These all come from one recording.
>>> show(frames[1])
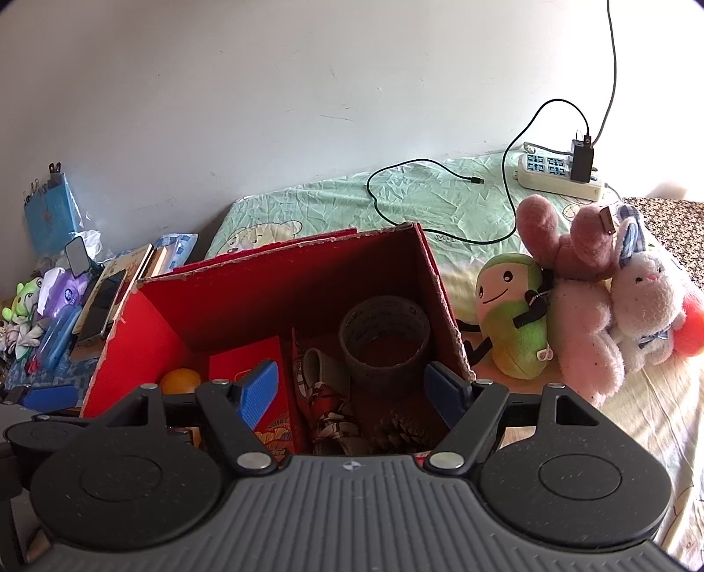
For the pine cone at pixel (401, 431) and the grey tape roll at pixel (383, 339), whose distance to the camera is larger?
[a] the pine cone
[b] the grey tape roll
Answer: b
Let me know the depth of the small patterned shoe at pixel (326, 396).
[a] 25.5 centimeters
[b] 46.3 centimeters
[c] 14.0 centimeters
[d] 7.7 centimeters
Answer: a
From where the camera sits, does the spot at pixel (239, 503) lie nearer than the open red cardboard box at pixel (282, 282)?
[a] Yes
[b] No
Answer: a
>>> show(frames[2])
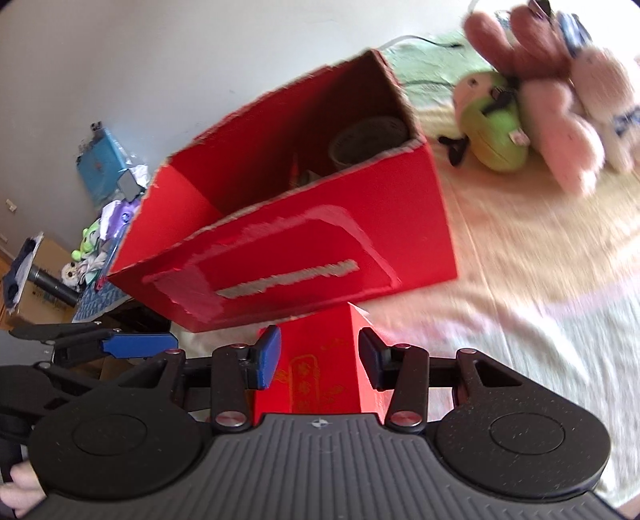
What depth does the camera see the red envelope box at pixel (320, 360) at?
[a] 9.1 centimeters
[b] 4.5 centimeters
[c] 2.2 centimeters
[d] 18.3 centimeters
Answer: d
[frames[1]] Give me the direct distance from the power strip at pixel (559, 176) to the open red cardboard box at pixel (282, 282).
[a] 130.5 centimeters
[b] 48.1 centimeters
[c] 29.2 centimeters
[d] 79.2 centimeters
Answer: b
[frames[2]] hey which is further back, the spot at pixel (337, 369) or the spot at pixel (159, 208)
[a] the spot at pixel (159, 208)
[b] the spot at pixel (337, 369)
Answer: a
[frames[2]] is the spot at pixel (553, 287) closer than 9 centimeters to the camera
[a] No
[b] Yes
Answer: a
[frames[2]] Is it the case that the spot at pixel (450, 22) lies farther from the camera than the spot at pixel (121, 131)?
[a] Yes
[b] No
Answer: b
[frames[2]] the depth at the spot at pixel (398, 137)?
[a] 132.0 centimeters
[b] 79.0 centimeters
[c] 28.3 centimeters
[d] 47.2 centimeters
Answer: c
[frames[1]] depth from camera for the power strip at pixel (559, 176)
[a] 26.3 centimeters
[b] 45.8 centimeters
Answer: b
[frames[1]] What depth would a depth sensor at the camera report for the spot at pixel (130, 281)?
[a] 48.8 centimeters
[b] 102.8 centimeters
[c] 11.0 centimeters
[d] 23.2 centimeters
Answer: a
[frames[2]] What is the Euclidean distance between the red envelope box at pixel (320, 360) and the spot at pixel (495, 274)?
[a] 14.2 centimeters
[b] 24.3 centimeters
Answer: a
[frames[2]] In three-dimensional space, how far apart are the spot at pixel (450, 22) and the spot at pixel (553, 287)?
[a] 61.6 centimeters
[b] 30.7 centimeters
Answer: a
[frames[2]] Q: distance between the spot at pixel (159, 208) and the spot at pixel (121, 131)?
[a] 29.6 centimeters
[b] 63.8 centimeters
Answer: b
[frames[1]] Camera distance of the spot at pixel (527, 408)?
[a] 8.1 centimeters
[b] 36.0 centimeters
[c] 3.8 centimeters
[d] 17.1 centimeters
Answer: a
